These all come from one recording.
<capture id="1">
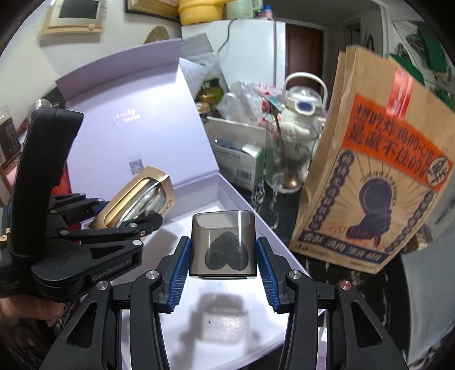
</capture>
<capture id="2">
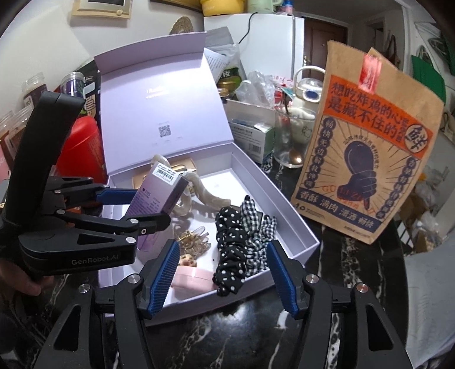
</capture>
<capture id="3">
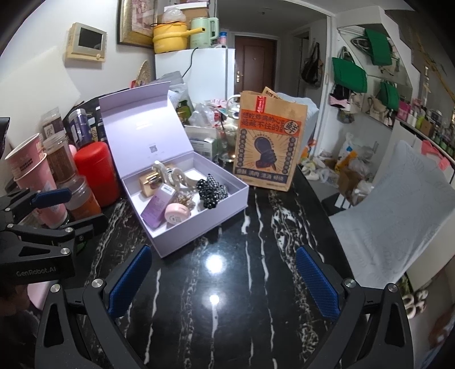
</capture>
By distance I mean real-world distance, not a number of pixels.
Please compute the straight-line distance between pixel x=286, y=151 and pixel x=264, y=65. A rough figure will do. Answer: 3.83 m
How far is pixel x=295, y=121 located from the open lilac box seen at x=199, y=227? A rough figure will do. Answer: 0.30 m
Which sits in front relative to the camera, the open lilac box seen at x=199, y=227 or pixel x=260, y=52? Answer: the open lilac box seen at x=199, y=227
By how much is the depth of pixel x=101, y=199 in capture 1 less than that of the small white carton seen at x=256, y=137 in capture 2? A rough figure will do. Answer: 0.18 m
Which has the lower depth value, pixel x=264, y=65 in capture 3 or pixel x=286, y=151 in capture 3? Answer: pixel x=286, y=151 in capture 3
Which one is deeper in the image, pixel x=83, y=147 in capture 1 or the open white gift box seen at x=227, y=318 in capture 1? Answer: pixel x=83, y=147 in capture 1
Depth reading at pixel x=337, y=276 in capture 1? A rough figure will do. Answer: 0.18 m
